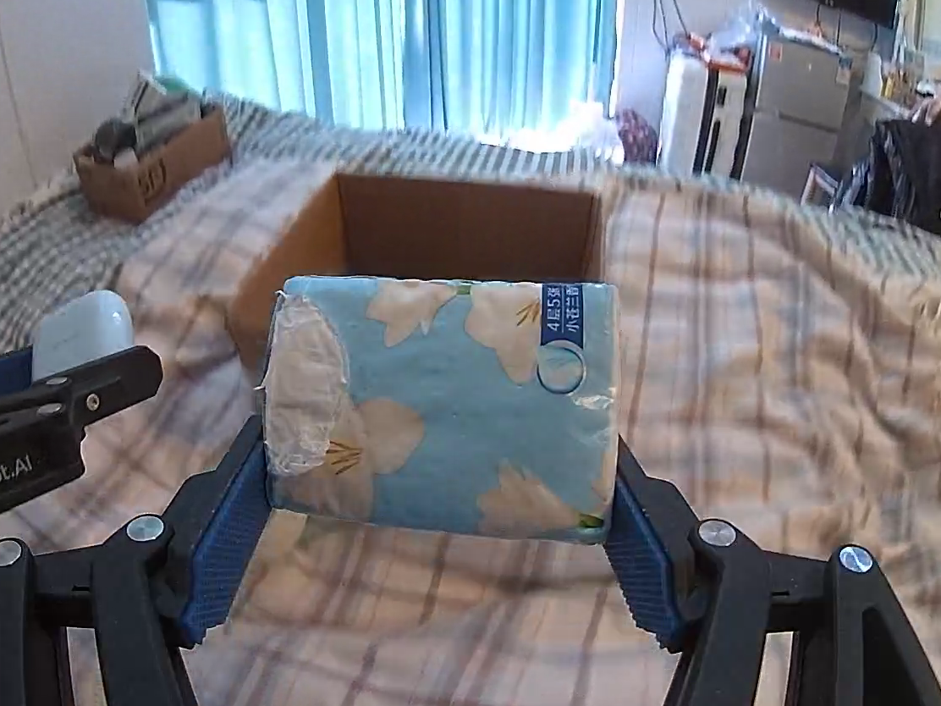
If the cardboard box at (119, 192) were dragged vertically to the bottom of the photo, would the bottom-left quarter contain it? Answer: yes
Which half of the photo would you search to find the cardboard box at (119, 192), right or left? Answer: left
